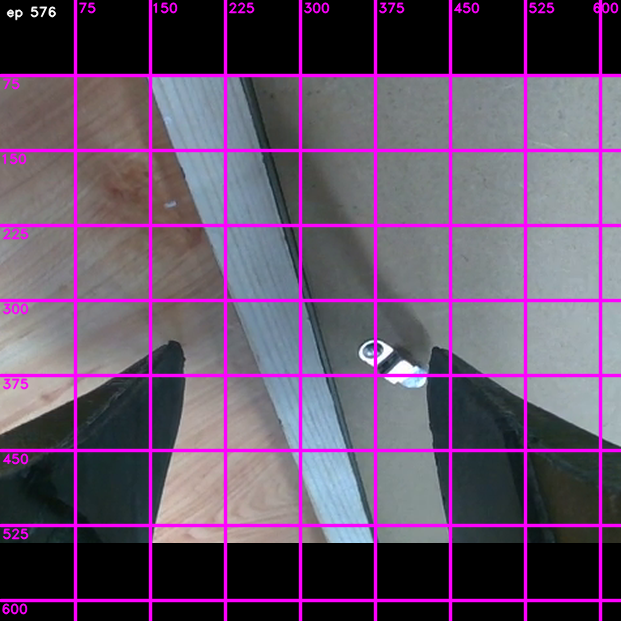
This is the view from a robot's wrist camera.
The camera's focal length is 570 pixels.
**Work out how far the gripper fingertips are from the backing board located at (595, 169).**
~0.084 m

